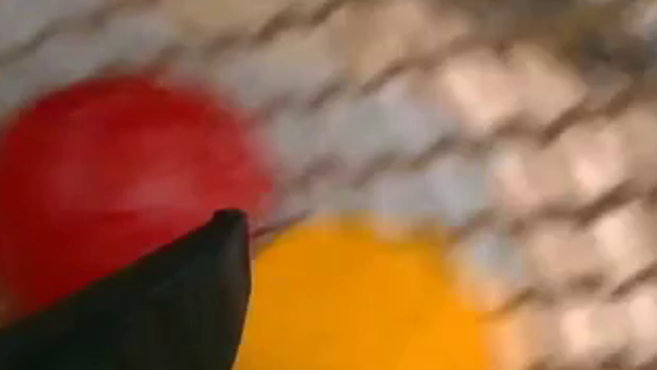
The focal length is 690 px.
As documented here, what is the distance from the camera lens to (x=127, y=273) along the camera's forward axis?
8.7 cm

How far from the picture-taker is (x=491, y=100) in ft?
0.645

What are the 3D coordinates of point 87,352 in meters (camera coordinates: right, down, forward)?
(-0.022, 0.015, 0.069)

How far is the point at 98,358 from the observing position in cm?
7.1

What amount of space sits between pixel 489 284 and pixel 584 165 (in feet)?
0.165

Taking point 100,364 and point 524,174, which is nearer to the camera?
point 100,364

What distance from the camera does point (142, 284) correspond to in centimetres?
8.4

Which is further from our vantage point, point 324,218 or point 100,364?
point 324,218

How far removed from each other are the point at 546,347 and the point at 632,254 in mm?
40

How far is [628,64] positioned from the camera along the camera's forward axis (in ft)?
0.515

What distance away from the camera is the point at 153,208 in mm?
184

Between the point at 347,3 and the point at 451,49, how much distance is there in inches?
1.38

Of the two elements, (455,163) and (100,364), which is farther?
(455,163)

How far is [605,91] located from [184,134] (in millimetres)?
115

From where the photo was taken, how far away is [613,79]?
0.536ft

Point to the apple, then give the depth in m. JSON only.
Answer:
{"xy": [104, 178], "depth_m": 0.186}

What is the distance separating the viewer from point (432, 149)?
21.6cm

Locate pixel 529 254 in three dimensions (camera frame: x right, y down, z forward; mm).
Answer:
(60, 21, 202)

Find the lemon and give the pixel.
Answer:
(368, 368)
